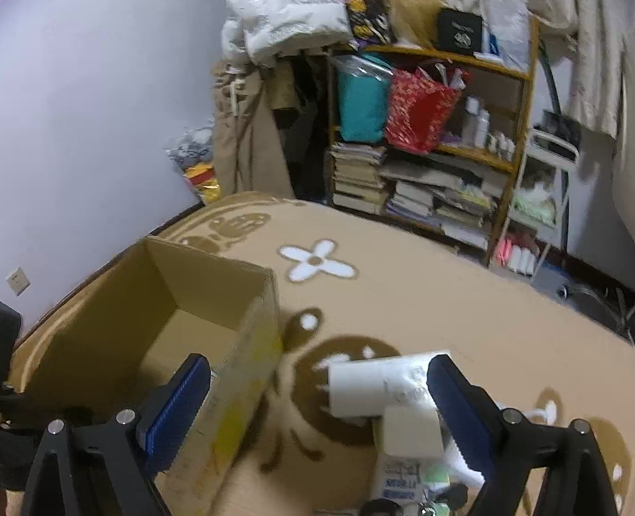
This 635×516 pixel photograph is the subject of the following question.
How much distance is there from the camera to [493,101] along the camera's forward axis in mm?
807

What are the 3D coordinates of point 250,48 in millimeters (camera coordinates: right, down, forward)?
(-192, -610, 638)

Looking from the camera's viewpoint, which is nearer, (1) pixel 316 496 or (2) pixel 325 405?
(1) pixel 316 496

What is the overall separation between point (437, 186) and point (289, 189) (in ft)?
1.910

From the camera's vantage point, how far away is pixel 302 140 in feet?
3.776

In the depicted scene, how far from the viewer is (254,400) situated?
0.713ft

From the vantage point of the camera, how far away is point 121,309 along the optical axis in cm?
21.9

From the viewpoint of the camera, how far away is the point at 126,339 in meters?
0.228

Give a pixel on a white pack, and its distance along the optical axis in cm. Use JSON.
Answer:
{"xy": [384, 386], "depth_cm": 21.7}

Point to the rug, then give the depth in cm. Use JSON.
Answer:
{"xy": [412, 295], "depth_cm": 33.2}

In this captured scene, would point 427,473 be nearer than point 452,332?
Yes

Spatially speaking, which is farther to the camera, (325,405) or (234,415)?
(325,405)

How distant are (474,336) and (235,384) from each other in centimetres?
26.1

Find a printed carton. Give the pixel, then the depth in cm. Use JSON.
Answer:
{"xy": [395, 482], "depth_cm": 15.7}

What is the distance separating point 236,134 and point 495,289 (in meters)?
1.017

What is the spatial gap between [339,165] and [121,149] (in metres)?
0.900

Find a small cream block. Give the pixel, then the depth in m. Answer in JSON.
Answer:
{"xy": [407, 432], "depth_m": 0.173}

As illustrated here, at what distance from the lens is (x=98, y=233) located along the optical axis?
3.053ft

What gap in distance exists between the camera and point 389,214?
1095mm

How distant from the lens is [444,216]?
1.013 metres

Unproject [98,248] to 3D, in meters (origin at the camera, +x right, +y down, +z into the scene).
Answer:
(-0.937, -0.060, 0.945)
